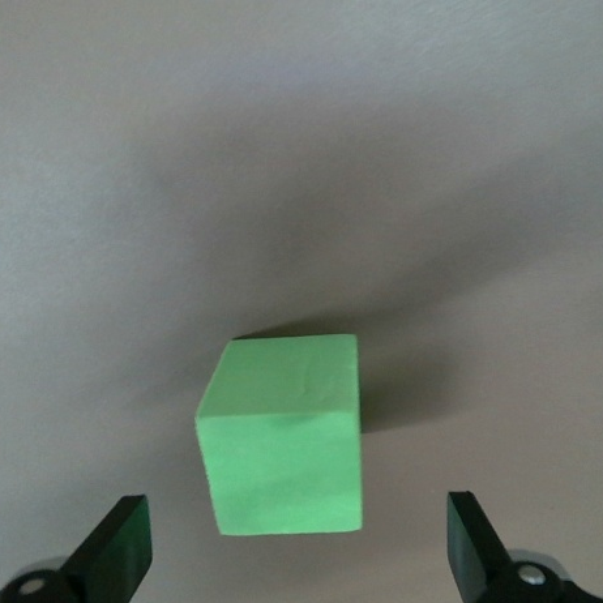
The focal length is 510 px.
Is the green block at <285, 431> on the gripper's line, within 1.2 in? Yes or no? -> Yes
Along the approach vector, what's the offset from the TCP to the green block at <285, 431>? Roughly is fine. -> ~2 cm
